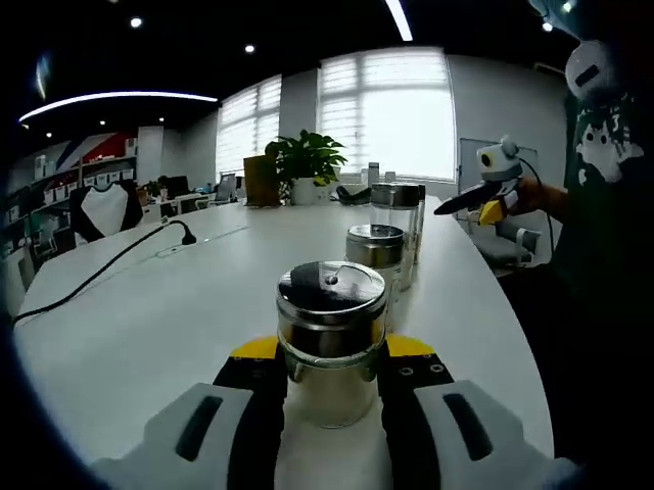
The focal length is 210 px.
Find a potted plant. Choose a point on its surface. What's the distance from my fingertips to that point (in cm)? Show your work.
Where the fingertips would meet: pixel (330, 325), depth: about 12.4 cm
Potted plant: pixel (305, 160), depth: about 92.9 cm
Forward = object depth - fingertip depth = 92.9 - 12.4 = 80.5 cm
Right of the fingertips: about -13.1 cm
Down from the fingertips: about -42.7 cm
Distance = sqrt(forward^2 + right^2 + down^2) = sqrt(80.5^2 + (-13.1)^2 + (-42.7)^2) = 92.1 cm
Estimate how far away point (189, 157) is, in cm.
397.1
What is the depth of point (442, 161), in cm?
203.0
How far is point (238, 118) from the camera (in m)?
3.149
